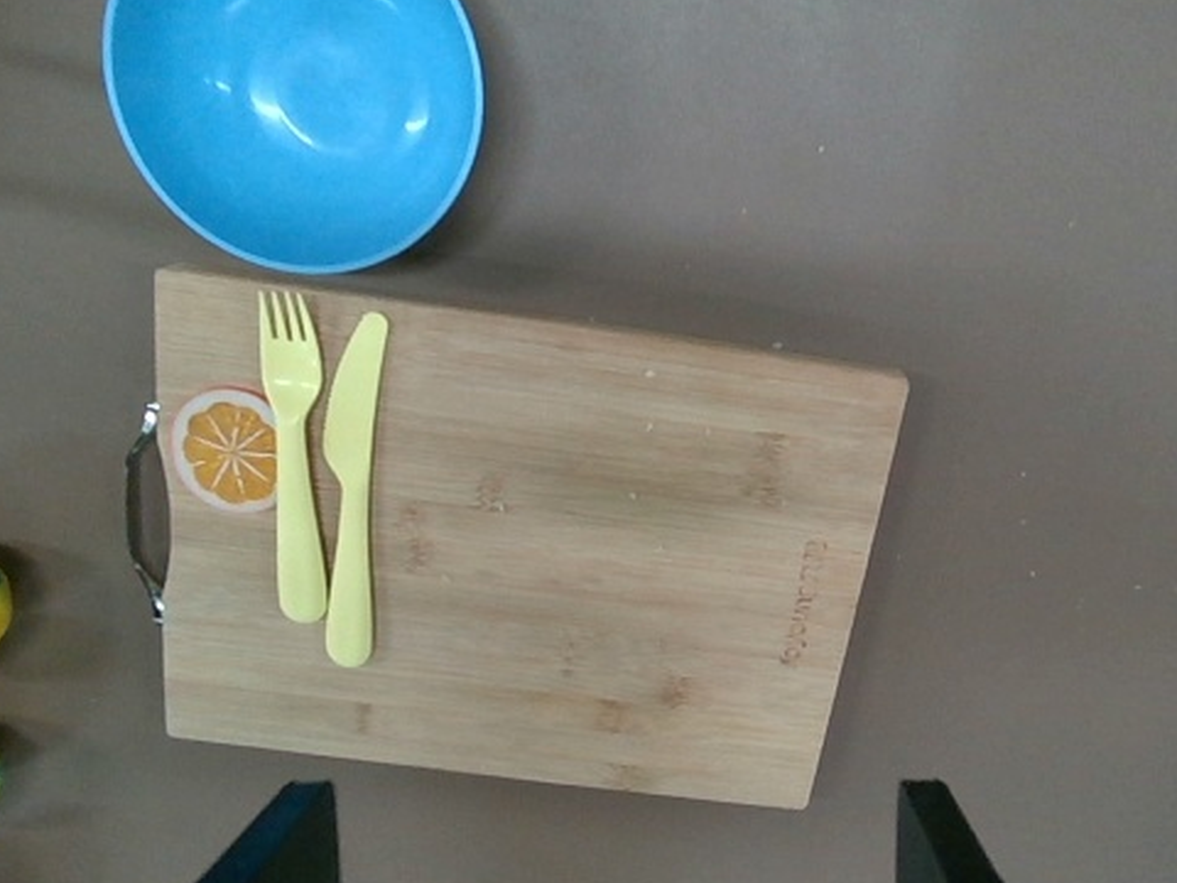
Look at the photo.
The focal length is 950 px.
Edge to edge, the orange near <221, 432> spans 1.8 inches.
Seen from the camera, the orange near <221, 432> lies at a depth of 16.4 inches.
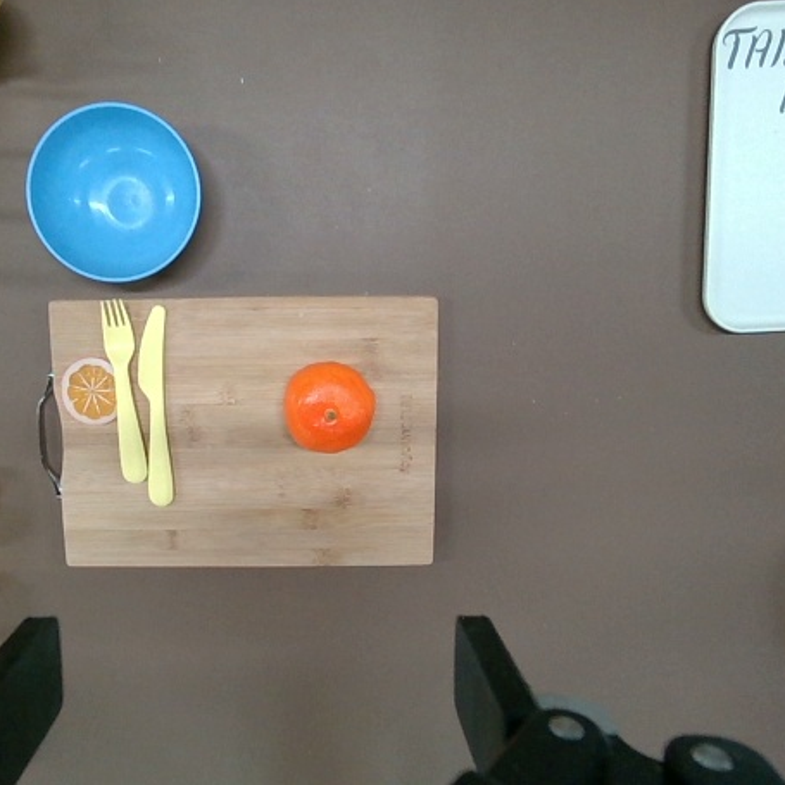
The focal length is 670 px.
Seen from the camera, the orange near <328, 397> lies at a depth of 20.2 inches.
